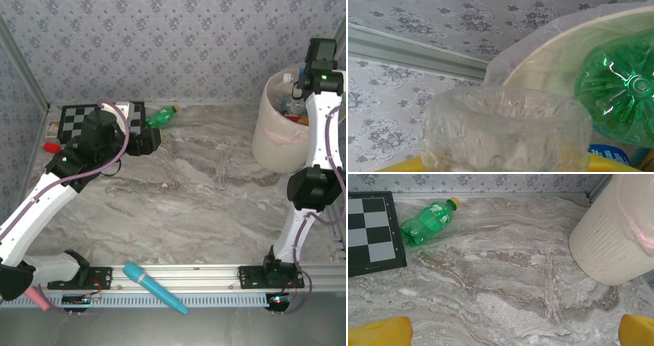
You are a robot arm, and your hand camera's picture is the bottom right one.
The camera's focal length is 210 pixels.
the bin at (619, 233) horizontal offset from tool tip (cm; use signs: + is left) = -23
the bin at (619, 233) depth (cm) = 46
